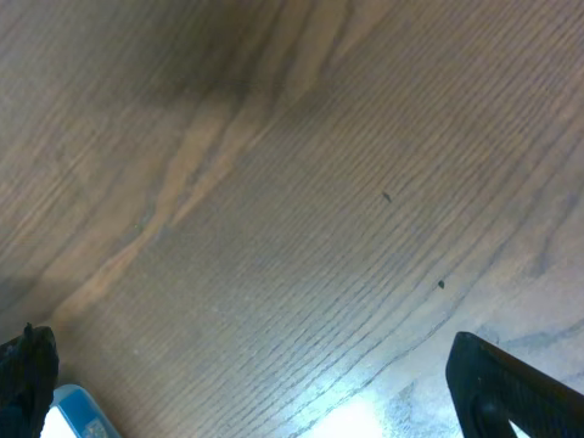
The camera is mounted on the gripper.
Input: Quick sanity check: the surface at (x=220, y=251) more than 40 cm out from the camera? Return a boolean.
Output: False
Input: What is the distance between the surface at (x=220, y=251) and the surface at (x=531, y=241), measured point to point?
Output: About 19 cm
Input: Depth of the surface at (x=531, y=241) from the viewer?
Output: About 25 cm
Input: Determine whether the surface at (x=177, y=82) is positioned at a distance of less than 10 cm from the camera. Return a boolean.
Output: False
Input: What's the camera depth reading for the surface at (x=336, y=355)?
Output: About 26 cm
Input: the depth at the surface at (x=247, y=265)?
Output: About 26 cm
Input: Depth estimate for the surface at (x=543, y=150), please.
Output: About 25 cm
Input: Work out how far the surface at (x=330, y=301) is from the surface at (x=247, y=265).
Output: About 6 cm
